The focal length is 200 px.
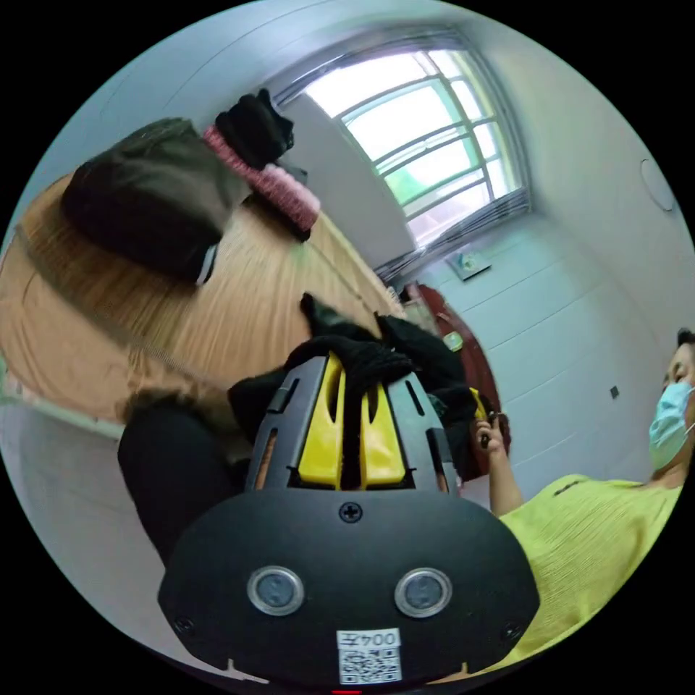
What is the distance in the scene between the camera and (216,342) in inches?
11.14

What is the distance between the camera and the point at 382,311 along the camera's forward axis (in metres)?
1.585

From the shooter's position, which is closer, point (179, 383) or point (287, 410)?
point (287, 410)

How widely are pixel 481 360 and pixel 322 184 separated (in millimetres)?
2536

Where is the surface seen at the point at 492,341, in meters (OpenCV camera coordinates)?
(1.586, -0.147, 1.933)

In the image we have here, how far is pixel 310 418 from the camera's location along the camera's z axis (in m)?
0.079

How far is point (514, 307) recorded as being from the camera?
1880 mm

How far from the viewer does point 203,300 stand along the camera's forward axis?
287 mm

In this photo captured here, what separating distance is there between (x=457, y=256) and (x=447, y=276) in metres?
0.405

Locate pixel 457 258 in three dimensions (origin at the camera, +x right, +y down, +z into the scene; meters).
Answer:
(1.590, -1.399, 2.552)

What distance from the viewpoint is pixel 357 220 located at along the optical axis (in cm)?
223.0

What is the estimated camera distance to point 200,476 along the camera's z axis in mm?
175

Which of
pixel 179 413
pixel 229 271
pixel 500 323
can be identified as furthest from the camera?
pixel 500 323

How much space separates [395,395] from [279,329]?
0.401 m

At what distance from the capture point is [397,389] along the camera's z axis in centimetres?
9.3

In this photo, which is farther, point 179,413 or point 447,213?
point 447,213

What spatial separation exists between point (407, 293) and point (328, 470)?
2.819 m

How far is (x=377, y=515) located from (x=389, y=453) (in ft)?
0.082

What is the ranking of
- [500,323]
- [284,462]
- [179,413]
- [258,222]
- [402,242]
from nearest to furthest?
[284,462] → [179,413] → [258,222] → [500,323] → [402,242]

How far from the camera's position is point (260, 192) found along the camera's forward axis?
55.4 cm

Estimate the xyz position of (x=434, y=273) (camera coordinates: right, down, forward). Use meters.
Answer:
(1.261, -1.206, 2.747)

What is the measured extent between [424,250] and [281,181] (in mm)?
2668

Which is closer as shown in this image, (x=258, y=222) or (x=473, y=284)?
(x=258, y=222)
